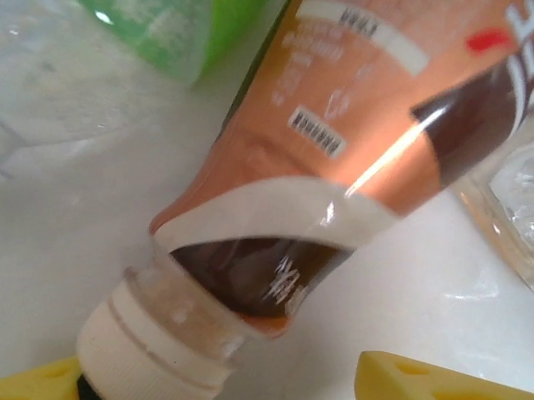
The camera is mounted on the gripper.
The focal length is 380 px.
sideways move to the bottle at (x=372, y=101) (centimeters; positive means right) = 2
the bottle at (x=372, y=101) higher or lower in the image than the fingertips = higher
